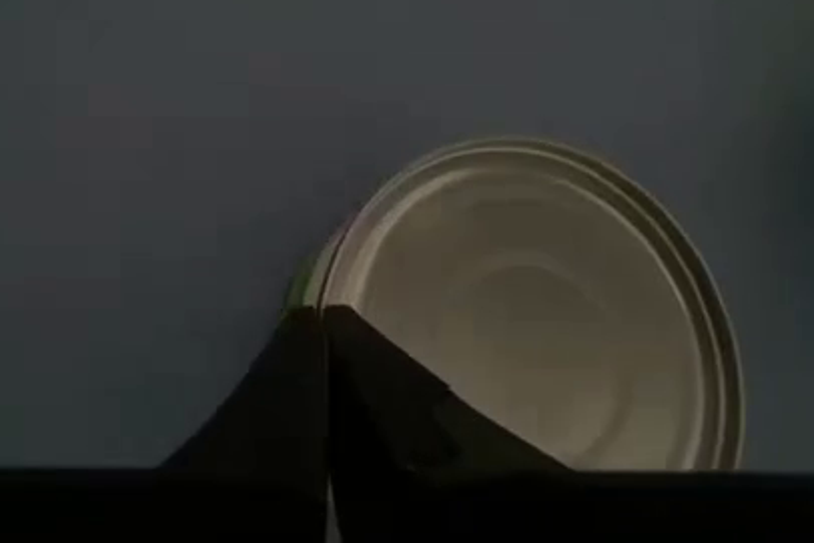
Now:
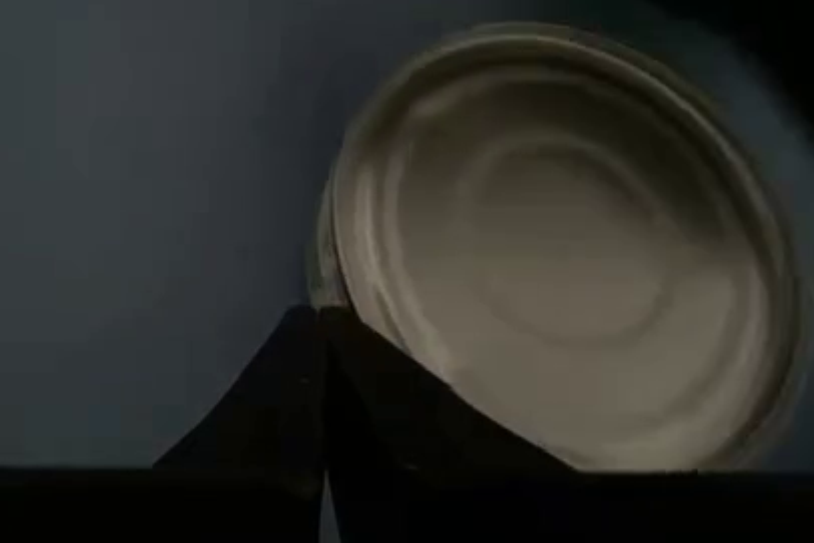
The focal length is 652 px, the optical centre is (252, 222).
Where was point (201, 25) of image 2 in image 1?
[493, 120]
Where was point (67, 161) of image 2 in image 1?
[345, 203]
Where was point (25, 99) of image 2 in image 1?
[326, 131]
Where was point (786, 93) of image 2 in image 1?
moved
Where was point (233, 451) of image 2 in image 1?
on the gripper
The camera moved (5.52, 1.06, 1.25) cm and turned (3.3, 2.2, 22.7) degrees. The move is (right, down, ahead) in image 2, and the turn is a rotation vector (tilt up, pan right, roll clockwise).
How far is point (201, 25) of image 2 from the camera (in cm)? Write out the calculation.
Match in image 1: (493, 120)
Lens distortion: small
Without the rotation = (493, 120) rotated by (-3.3, -2.2, -22.7) degrees = (414, 80)
Disparity in x = 414 − 201 = 213 px
Pixels from centre = 414 − 252 = 162 px
Depth = (focal length × move right − pixels from centre × move ahead) / disparity = (652 × 5.52 − 162 × 1.25) / 213 = (3599.04 − 202.5) / 213 = 3396.54 / 213 = 15.9 cm
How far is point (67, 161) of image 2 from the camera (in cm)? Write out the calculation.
Match in image 1: (345, 203)
Lens distortion: small
Without the rotation = (345, 203) rotated by (-3.3, -2.2, -22.7) degrees = (313, 210)
Disparity in x = 313 − 67 = 246 px
Pixels from centre = 313 − 252 = 61 px
Depth = (focal length × move right − pixels from centre × move ahead) / disparity = (652 × 5.52 − 61 × 1.25) / 246 = (3599.04 − 76.25) / 246 = 3522.79 / 246 = 14.3 cm
